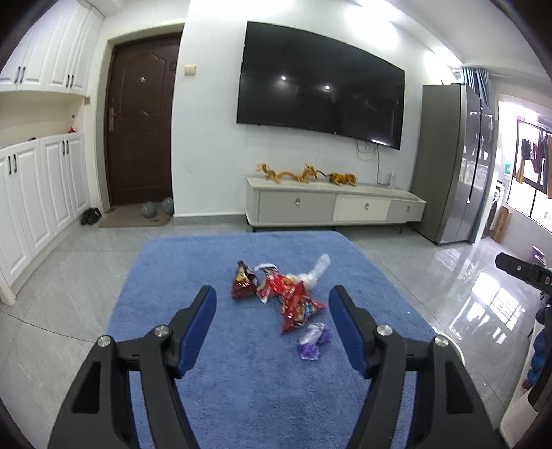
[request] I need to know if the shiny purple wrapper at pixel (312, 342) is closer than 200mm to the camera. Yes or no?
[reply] no
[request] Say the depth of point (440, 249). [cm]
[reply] 166cm
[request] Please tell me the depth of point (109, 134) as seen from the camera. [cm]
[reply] 159cm
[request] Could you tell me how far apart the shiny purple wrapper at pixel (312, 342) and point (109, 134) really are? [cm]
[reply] 256cm
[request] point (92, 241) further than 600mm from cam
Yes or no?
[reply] yes
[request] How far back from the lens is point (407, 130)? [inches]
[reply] 68in
